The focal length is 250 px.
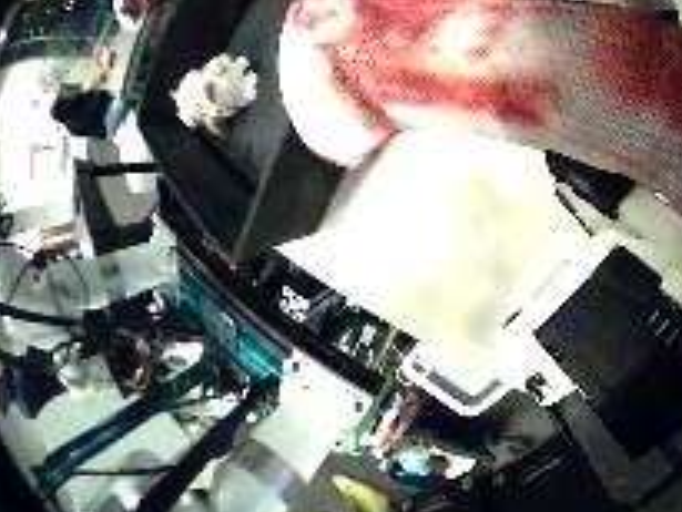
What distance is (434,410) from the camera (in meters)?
1.137

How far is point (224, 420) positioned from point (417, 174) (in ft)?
1.532

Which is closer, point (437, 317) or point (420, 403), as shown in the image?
point (437, 317)

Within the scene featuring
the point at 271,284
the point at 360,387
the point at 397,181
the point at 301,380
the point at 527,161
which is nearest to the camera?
the point at 527,161

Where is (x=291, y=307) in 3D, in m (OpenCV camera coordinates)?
(-0.086, 0.087, 0.432)

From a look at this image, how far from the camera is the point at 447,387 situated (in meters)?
0.939

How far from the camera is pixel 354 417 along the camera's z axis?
34.4cm

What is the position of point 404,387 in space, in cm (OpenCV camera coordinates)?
(29.7, 70.2, 122.1)

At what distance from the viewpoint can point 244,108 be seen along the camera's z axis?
1.240 feet

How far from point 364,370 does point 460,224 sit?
26.1cm

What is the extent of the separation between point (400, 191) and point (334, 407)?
1.047 ft

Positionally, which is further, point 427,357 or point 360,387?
point 427,357

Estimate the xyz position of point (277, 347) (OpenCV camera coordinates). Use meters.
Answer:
(-0.106, 0.147, 0.404)

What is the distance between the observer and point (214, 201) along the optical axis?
318mm

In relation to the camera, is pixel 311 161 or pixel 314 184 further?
pixel 314 184

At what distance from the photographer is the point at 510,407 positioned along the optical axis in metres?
0.948

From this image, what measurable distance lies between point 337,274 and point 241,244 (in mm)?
162

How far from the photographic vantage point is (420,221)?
283mm

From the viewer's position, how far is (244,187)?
0.378 metres

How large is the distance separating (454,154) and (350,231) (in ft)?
0.546

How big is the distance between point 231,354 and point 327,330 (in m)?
0.306

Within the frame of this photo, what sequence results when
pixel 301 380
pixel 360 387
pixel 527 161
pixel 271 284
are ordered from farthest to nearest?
pixel 271 284, pixel 301 380, pixel 360 387, pixel 527 161

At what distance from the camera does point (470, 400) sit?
2.945 feet
